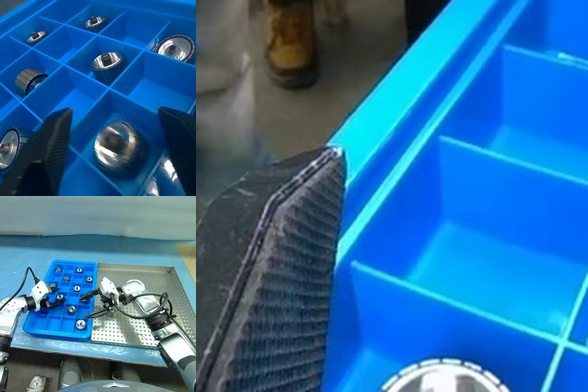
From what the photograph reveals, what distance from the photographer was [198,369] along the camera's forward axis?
6.7 centimetres

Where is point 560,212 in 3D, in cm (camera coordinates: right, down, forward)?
(5.1, 0.5, 23.0)

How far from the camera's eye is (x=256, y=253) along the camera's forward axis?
3.08 inches

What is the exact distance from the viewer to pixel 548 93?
259mm

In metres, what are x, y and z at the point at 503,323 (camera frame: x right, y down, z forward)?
(0.028, 0.032, 0.195)

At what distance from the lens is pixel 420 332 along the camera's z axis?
211 mm

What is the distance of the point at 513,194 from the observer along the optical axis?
234 millimetres

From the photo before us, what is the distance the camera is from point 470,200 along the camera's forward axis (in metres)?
0.242

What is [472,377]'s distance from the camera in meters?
0.198

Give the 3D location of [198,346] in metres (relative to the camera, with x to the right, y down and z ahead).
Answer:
(-0.016, 0.012, 0.068)

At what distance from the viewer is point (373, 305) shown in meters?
0.213

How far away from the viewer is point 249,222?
0.081 metres
